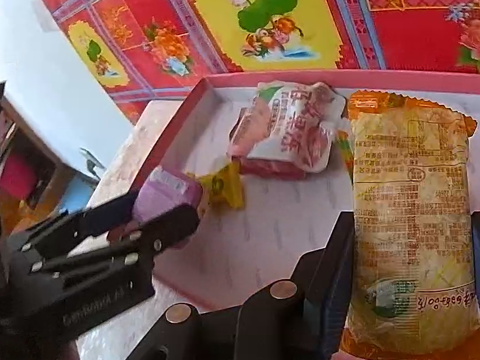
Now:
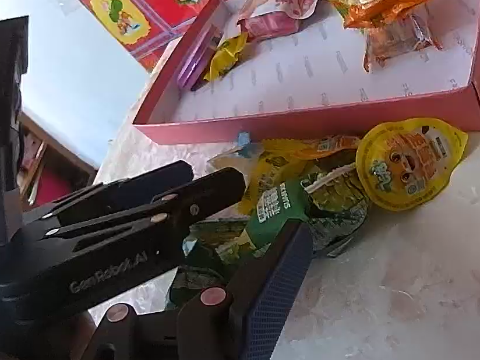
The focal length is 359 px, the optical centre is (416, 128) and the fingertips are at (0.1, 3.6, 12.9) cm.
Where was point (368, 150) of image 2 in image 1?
out of view
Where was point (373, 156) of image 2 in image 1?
out of view
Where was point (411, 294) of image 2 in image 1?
out of view
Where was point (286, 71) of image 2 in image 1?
[286, 235]
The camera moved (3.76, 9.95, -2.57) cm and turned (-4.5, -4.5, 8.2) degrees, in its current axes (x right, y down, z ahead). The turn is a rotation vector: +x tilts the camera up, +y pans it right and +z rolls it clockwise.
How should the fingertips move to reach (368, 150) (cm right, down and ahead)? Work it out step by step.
Same point in image 1: out of view, so can't triangulate
Depth ≈ 14.4 cm
Right of the camera = (x - centre x) · depth / focal length = (368 - 416) · 14.4 / 359 = -1.9 cm
Down from the camera = (y - centre y) · depth / focal length = (150 - 128) · 14.4 / 359 = 0.9 cm
Offset = (right, down, depth) - fingertips = (-1.9, 0.9, 14.4) - (0.1, 3.6, 12.9) = (-2.0, -2.7, 1.5) cm
Between the fingers? no
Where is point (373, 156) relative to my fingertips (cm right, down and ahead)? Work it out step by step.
Same point in image 1: out of view, so can't triangulate
Depth ≈ 14.3 cm
Right of the camera = (x - centre x) · depth / focal length = (373 - 416) · 14.3 / 359 = -1.7 cm
Down from the camera = (y - centre y) · depth / focal length = (156 - 128) · 14.3 / 359 = 1.1 cm
Offset = (right, down, depth) - fingertips = (-1.7, 1.1, 14.3) - (0.1, 3.6, 12.9) = (-1.8, -2.5, 1.4) cm
Between the fingers? no
